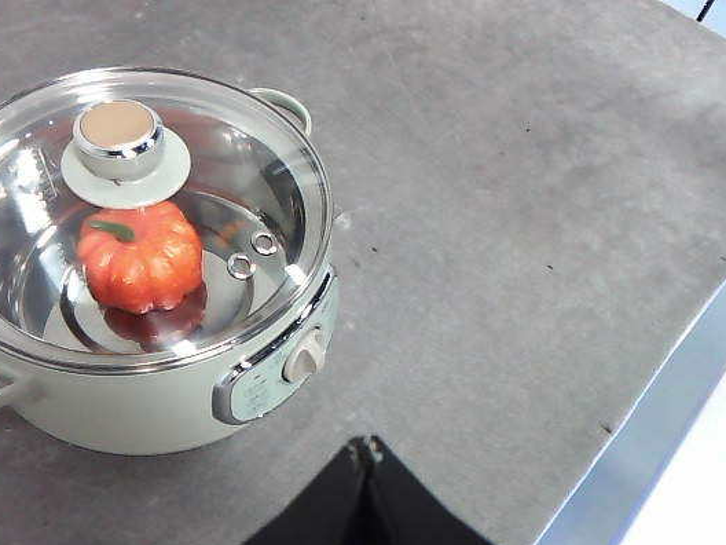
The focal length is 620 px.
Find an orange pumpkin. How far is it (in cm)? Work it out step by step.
Position in the image: (139, 255)
Endpoints: (85, 266), (200, 251)
Size in pixels = √((200 - 85)² + (266 - 251)²) = 116 px
Physical size ≈ 7.3 cm
Depth = focal length · physical size / size in pixels = 620 · 7.3 / 116 = 39.0 cm
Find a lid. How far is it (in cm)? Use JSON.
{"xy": [87, 143], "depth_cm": 34.0}
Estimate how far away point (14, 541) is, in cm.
40.8
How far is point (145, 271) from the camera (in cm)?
40.6
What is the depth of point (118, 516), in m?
0.42
